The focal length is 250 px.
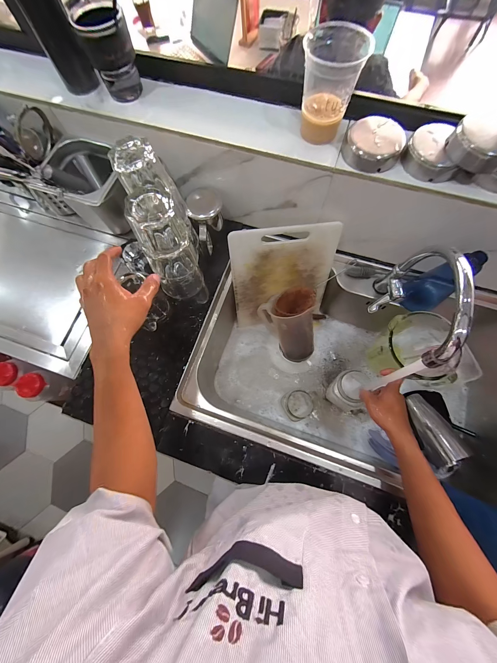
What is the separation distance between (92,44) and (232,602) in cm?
81.2

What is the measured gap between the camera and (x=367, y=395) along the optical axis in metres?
0.51

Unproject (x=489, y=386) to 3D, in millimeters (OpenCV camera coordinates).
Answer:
(644, 145, 659)

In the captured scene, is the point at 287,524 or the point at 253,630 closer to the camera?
the point at 253,630

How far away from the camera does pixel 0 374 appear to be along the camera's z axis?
24.07 inches

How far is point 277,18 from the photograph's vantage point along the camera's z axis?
1.22m

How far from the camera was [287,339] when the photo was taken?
657 mm

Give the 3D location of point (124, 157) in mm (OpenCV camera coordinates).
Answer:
(-186, -260, 370)

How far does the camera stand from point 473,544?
0.36 metres

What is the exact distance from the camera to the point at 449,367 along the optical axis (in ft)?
1.77

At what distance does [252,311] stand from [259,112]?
1.456ft

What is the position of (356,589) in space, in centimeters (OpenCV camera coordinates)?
(10.2, 24.2, 23.2)

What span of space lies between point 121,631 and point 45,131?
2.881 feet

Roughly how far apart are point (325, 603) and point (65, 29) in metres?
0.91

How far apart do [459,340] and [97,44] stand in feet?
2.50

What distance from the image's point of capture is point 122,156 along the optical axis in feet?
1.21

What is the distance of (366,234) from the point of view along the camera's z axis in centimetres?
65.2

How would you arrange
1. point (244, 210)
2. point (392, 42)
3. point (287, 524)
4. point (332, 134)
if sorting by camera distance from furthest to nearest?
point (392, 42) → point (244, 210) → point (332, 134) → point (287, 524)

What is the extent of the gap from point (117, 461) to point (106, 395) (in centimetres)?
9.3

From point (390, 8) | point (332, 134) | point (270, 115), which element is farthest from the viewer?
point (390, 8)

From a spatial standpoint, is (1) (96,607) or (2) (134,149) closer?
(1) (96,607)

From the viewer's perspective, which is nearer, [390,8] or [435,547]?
[435,547]

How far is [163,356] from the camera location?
1.840ft
